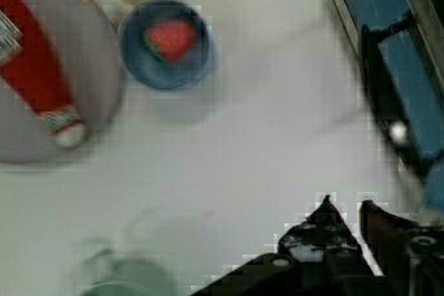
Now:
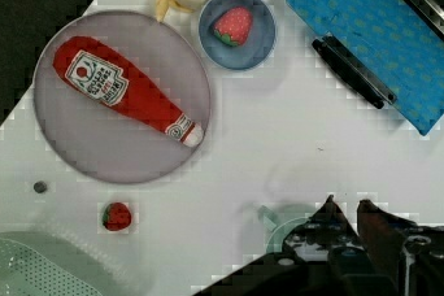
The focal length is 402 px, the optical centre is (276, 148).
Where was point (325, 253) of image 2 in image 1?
on the gripper
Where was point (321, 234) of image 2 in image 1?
on the gripper
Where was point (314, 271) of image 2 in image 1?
on the gripper
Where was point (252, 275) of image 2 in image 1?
on the gripper
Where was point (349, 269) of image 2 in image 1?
on the gripper
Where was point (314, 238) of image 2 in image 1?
on the gripper
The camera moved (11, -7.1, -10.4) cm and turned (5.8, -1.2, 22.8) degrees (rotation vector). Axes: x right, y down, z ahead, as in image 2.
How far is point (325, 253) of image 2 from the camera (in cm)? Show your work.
Same point in image 1: it moves with the camera, so can't triangulate
Depth by eye ≈ 11.4 cm
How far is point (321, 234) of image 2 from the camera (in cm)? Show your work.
Same point in image 1: it moves with the camera, so can't triangulate
Depth by eye ≈ 12.9 cm
